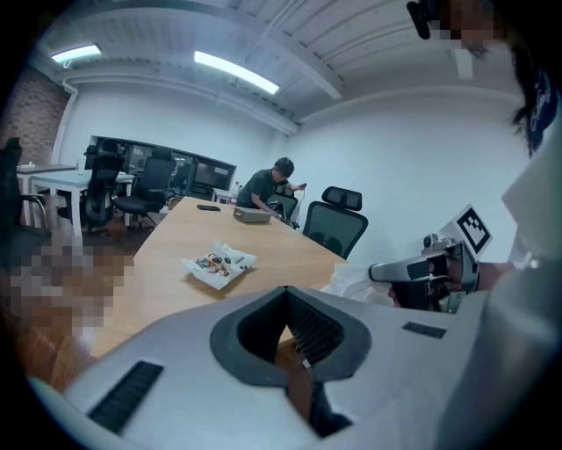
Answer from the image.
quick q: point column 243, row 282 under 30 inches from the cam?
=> Yes.
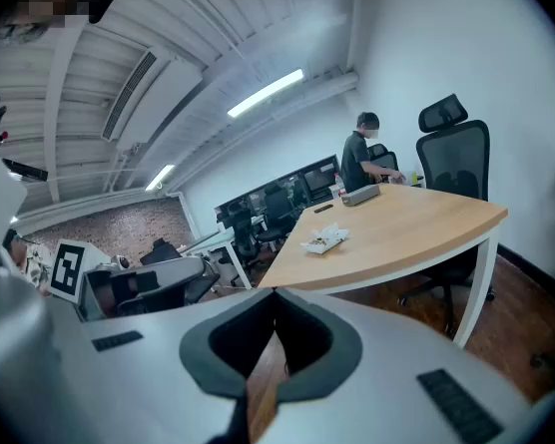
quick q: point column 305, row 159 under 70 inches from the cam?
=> No.
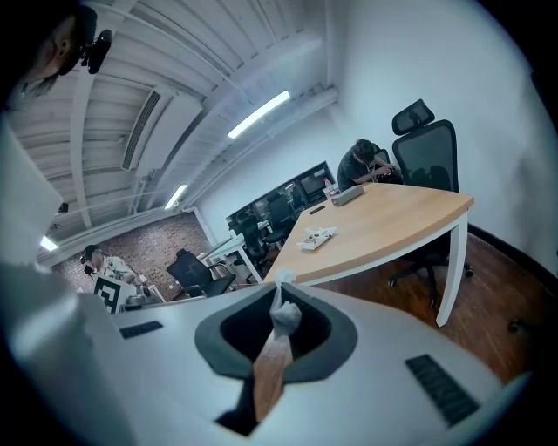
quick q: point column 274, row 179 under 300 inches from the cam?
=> Yes.
